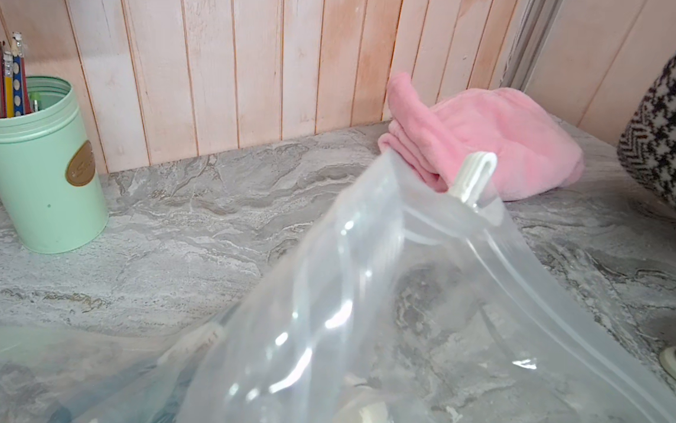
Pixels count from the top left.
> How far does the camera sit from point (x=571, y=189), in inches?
24.2 in.
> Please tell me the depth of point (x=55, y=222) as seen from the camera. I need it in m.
0.367 m.
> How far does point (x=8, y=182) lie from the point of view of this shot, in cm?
33.2 cm.
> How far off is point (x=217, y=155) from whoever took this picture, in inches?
22.3 in.
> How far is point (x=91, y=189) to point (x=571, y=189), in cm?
61.3 cm.
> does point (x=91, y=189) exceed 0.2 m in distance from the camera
Yes.
